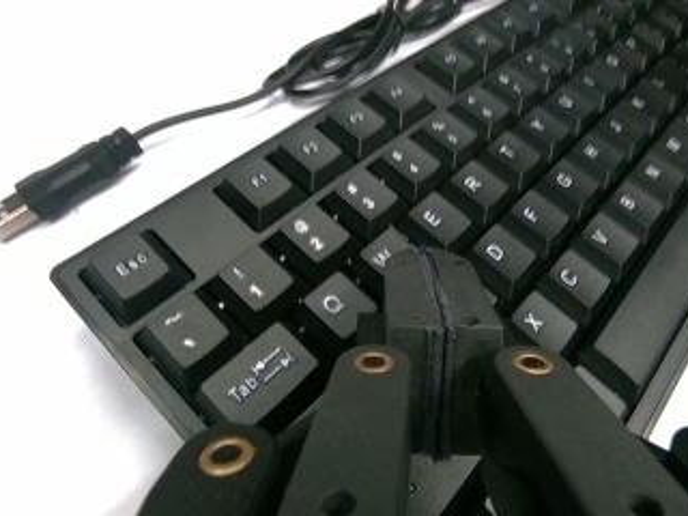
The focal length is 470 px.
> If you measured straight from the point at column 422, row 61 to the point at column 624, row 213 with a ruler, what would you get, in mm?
Approximately 86 millimetres.
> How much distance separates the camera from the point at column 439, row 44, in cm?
17.3 centimetres, roughly.
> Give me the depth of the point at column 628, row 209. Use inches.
Its depth is about 5.3 inches.
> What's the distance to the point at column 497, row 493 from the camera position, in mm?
That's 69 millimetres.
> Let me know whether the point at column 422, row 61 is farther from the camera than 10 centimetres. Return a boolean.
True
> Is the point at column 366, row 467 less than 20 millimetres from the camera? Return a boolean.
False
